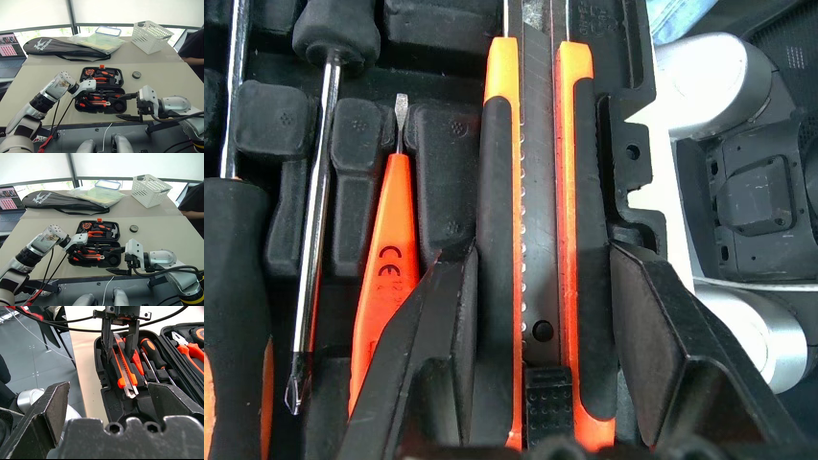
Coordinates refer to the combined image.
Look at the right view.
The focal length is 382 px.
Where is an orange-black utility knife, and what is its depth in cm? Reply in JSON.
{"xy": [535, 240], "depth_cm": 10.8}
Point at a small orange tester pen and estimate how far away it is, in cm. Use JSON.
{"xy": [387, 278], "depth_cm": 9.6}
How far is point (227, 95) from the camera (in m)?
0.10
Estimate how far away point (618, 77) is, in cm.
12.4
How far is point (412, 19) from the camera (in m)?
0.11
